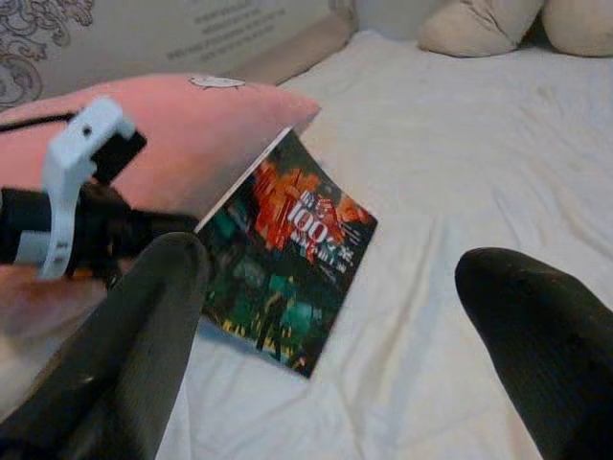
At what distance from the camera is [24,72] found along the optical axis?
471 mm

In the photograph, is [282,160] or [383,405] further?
[282,160]

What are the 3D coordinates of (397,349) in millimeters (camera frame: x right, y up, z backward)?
(72, -94, -302)

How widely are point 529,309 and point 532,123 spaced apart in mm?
649

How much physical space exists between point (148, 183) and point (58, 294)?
112 mm

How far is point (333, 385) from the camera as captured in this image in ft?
0.93

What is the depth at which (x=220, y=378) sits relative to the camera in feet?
0.96

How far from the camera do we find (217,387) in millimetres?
289

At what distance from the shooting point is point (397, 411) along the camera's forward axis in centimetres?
26.5

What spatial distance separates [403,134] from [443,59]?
0.42m

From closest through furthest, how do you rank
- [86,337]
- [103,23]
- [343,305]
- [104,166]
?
1. [86,337]
2. [104,166]
3. [343,305]
4. [103,23]

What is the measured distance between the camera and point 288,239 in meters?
0.35

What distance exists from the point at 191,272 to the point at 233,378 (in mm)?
228

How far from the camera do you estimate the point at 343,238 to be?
0.39 meters

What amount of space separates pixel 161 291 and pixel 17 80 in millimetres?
538

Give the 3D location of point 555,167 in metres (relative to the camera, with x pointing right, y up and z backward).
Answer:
(0.324, 0.078, -0.503)

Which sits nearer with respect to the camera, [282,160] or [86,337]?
[86,337]

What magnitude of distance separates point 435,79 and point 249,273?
26.80 inches

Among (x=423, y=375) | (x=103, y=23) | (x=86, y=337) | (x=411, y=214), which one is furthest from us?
(x=103, y=23)

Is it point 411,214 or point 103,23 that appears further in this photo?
point 103,23

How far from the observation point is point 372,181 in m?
0.50

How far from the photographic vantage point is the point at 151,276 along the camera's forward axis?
7.6 centimetres

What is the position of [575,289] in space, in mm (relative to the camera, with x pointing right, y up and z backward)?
(49, -11, -71)
